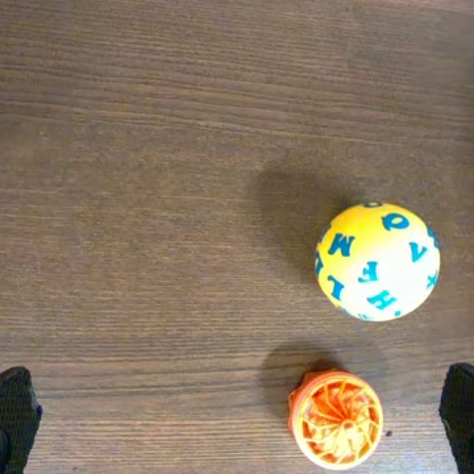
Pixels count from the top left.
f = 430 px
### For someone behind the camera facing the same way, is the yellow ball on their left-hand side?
no

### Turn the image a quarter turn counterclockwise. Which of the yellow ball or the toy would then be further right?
the toy

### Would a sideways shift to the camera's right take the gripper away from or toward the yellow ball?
toward

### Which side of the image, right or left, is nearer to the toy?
right

